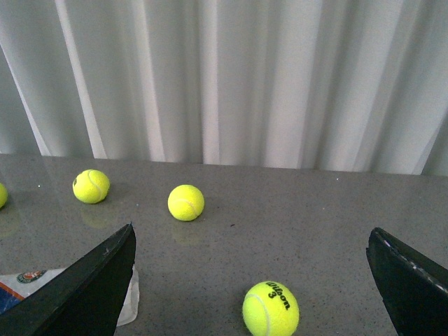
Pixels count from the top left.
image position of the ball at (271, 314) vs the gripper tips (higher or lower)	Lower
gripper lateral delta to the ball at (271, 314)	Right by 0.04 meters
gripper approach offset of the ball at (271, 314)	0.11 meters
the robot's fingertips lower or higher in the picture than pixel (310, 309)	Higher
